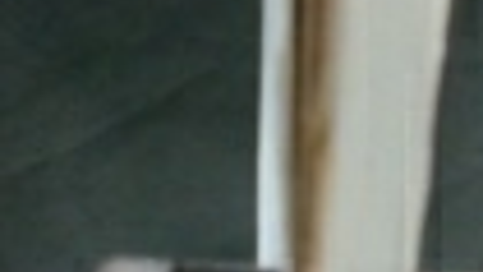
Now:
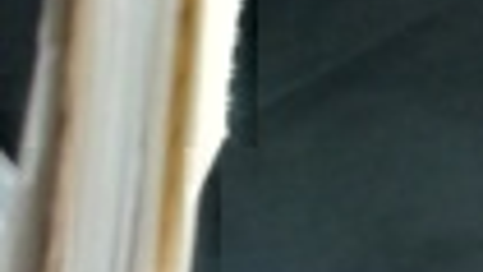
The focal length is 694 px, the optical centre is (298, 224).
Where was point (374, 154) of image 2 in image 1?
[177, 175]
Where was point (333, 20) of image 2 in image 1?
[138, 71]
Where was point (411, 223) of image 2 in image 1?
[209, 232]
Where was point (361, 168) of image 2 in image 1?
[167, 187]
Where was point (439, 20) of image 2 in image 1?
[213, 74]
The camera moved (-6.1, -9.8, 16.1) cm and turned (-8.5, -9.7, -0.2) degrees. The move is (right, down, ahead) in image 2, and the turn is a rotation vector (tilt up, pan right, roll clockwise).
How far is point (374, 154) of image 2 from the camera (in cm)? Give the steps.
Same point in image 1: (177, 175)
Lens distortion: small
Corrected for the turn = (177, 175) rotated by (8.5, 9.7, 0.2) degrees = (295, 71)
Shift in y = 71 - 154 = -83 px
Pixels from centre = 71 - 224 = -153 px
Depth = (focal length · move down - pixels from centre · move ahead) / shift = (694 · (-9.8) - (-153) · 16.1) / (-83) = (-6801.2 - (-2463.3)) / (-83) = -4337.9 / (-83) = 52.3 cm
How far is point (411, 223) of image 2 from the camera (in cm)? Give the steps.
Same point in image 1: (209, 232)
Lens distortion: small
Corrected for the turn = (209, 232) rotated by (8.5, 9.7, 0.2) degrees = (327, 128)
Shift in y = 128 - 223 = -95 px
Pixels from centre = 128 - 224 = -96 px
Depth = (focal length · move down - pixels from centre · move ahead) / shift = (694 · (-9.8) - (-96) · 16.1) / (-95) = (-6801.2 - (-1545.6)) / (-95) = -5255.6 / (-95) = 55.3 cm
